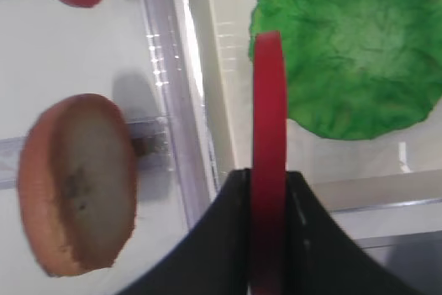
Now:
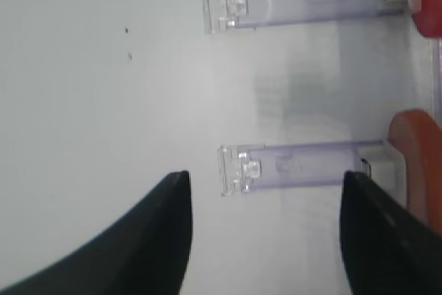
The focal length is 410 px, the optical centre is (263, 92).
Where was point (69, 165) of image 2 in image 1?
out of view
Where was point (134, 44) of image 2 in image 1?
out of view
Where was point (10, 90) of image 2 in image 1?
out of view
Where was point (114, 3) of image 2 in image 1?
out of view
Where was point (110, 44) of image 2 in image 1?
out of view
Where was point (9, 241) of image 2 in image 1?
out of view
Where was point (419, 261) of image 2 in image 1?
on the gripper
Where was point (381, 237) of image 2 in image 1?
on the gripper
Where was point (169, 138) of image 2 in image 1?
out of view
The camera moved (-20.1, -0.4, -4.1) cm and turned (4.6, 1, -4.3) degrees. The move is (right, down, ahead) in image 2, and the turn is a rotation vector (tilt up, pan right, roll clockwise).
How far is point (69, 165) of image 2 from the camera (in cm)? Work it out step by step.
Match in image 1: out of view, so can't triangulate
Depth by eye ≈ 32.8 cm
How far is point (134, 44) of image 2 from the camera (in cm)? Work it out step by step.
Match in image 1: out of view, so can't triangulate
Depth by eye ≈ 31.3 cm
